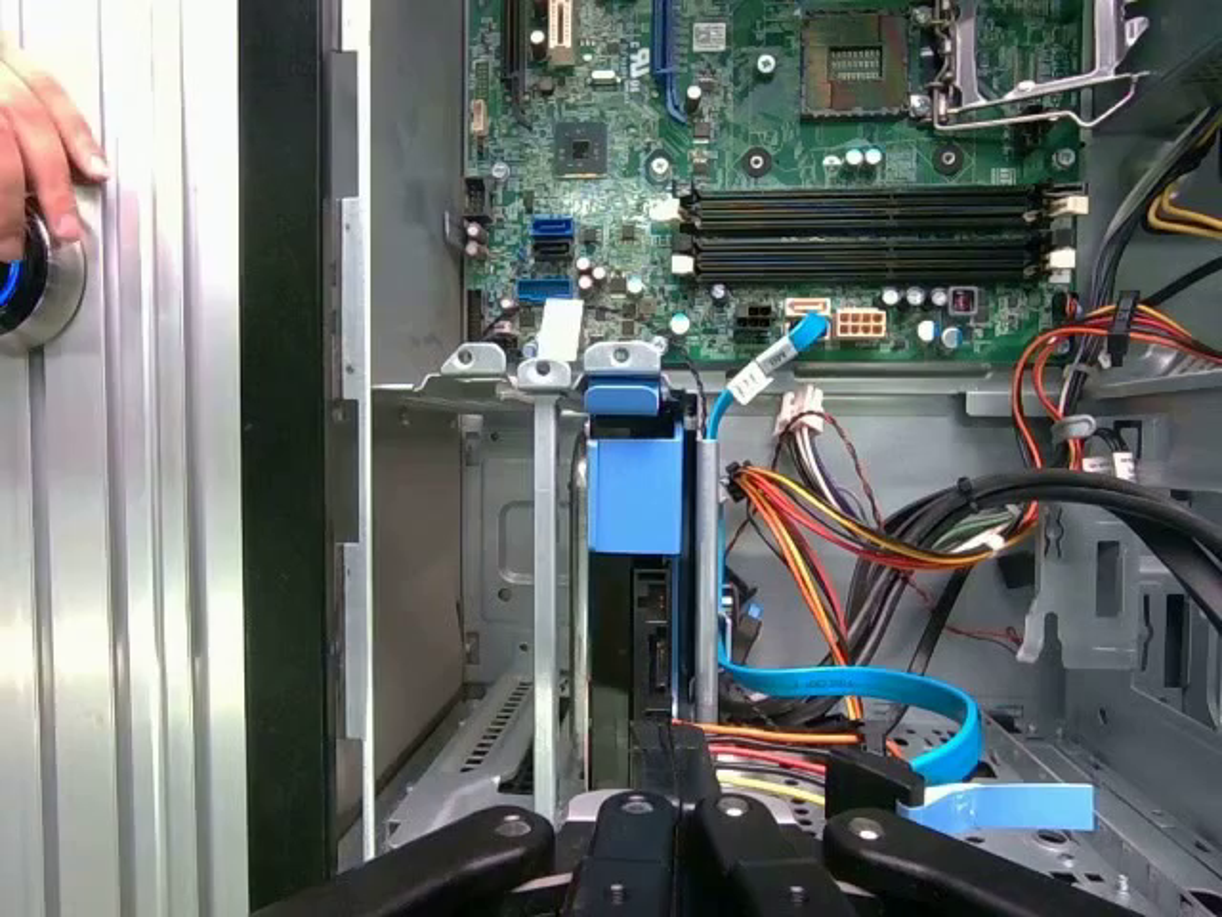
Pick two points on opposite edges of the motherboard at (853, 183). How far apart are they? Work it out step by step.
Actual span ~ 23.7 cm
Endpoints: (466, 183), (1075, 183)
Span in pixels = 1075 - 466 = 609 px
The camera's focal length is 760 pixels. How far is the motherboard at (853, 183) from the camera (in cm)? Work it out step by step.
Depth = focal length * actual span / span in pixels = 760 * 23.7 / 609 = 29.6 cm
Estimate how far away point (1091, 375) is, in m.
0.28
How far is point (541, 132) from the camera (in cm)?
30.9
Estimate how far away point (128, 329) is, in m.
0.35
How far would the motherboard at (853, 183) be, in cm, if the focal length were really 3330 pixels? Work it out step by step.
Depth = focal length * actual span / span in pixels = 3330 * 23.7 / 609 = 129.6 cm
